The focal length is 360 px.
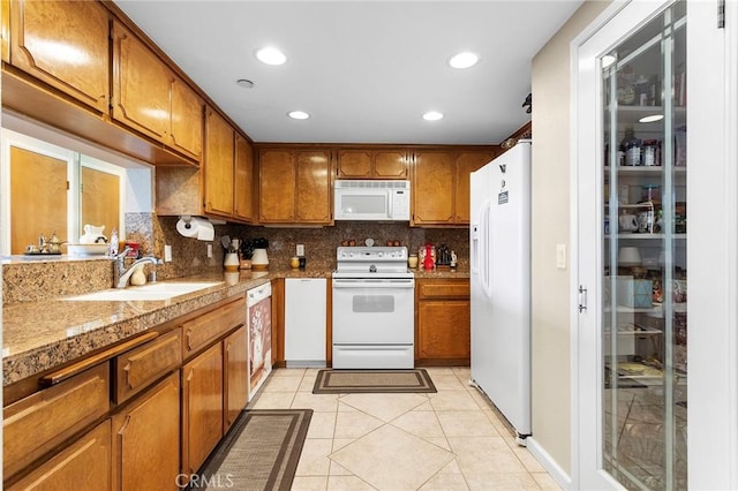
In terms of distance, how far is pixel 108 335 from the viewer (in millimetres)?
1146

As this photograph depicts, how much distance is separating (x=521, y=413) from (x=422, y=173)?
7.69ft

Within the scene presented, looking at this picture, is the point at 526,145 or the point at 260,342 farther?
the point at 260,342

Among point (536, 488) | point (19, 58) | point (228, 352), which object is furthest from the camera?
point (228, 352)

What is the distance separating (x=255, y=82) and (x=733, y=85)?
87.7 inches

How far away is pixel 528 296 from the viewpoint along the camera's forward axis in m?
2.03

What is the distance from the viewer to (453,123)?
3045 millimetres

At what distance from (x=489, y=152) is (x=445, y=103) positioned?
126 centimetres

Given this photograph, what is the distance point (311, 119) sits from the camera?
2932 millimetres

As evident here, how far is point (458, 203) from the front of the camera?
3652 mm

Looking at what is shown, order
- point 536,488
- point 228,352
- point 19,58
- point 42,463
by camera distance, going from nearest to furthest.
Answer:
1. point 42,463
2. point 19,58
3. point 536,488
4. point 228,352

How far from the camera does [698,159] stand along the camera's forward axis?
1.08 m

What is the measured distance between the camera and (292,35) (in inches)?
70.4

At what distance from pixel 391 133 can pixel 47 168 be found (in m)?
2.42

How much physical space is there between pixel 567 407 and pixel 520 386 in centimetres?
38

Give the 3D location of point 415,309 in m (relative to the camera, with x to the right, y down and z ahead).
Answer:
(0.44, 0.60, 3.36)

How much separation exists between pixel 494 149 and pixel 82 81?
10.8 ft

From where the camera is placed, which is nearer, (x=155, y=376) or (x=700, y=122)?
(x=700, y=122)

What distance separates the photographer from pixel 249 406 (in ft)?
8.35

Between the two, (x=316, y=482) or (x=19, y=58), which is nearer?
(x=19, y=58)

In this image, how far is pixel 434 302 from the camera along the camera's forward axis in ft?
11.1

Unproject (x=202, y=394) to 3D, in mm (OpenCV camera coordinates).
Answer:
(-816, 732, 1765)

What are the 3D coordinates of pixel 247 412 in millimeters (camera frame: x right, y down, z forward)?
(-832, 1140, 2465)
